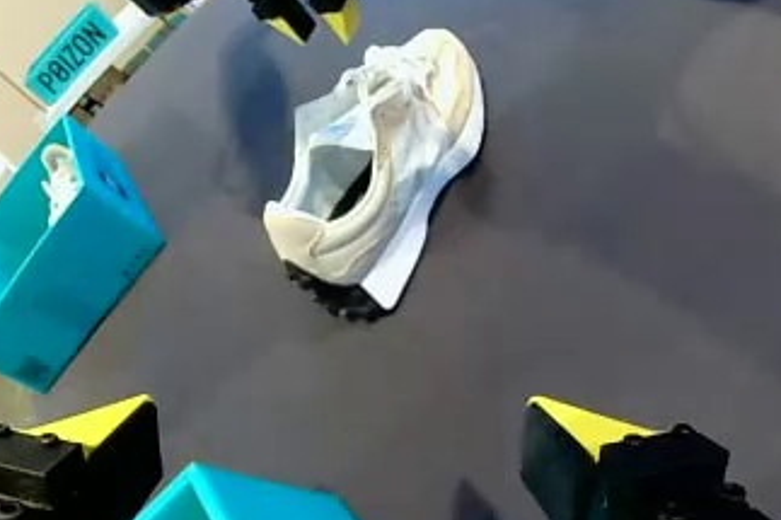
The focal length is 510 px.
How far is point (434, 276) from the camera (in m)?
0.404
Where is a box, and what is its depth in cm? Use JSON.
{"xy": [44, 284], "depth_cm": 55.4}
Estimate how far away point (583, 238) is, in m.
0.350
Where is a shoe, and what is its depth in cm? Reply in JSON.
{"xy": [392, 134], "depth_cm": 38.0}
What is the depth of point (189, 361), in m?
0.497
